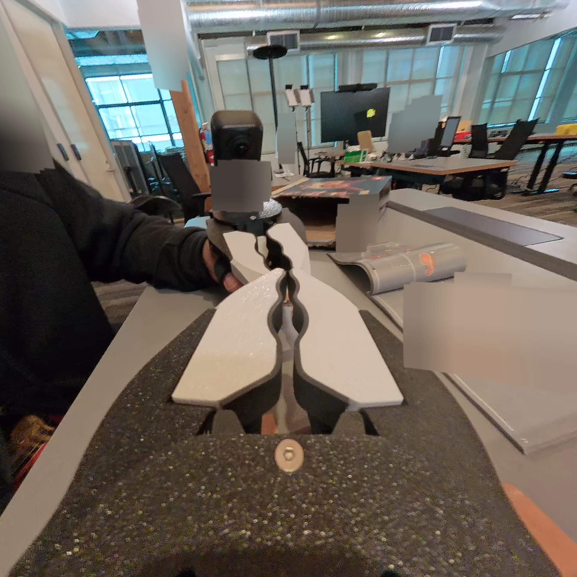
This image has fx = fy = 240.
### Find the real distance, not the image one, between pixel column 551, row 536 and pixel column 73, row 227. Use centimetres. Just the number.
49.1

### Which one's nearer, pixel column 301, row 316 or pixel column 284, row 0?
pixel column 301, row 316

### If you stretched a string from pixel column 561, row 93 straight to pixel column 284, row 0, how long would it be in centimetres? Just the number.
574.1

